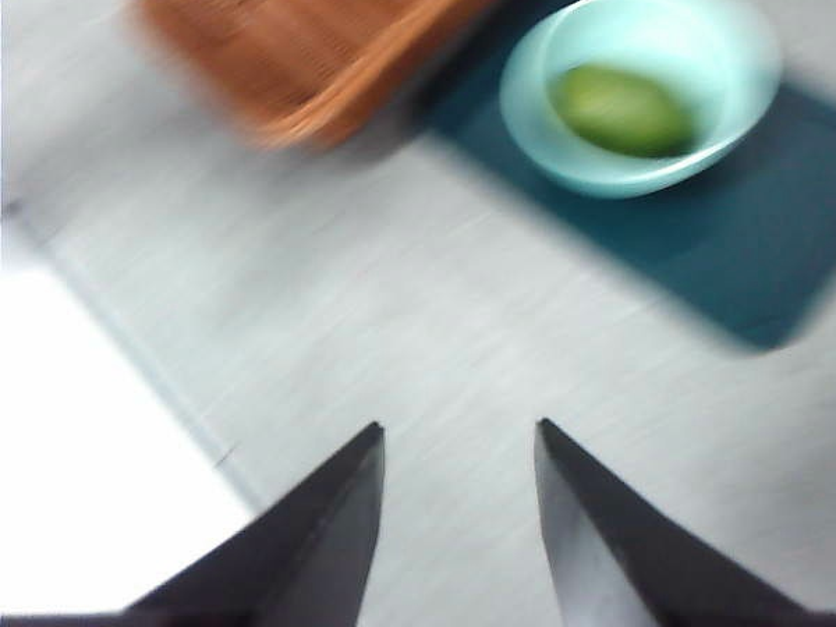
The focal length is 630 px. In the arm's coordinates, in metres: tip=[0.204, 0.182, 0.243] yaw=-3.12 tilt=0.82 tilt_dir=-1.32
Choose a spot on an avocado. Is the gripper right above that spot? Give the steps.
Avocado: at (622, 109)
Where the gripper would land: (559, 522)
Error right in the image ≈ 0.050 m
Error up in the image ≈ 0.201 m
Image right, in the arm's axes = (cos(yaw), sin(yaw)) = (cos(-3.12), sin(-3.12)) = (-1.000, -0.022)
Image up, in the arm's axes = (-sin(yaw), cos(yaw)) = (0.022, -1.000)
Move = error right × image right + error up × image up = 0.050 × (-1.000, -0.022) + 0.201 × (0.022, -1.000) = (-0.046, -0.202) m
Goal = tip + move = (0.204, 0.182) + (-0.046, -0.202) = (0.158, -0.020) m
Distance to move = √((-0.046)² + (-0.202)²) = 0.207 m
Lined up (within 0.02 m)? 0.207 ≥ 0.02, so no
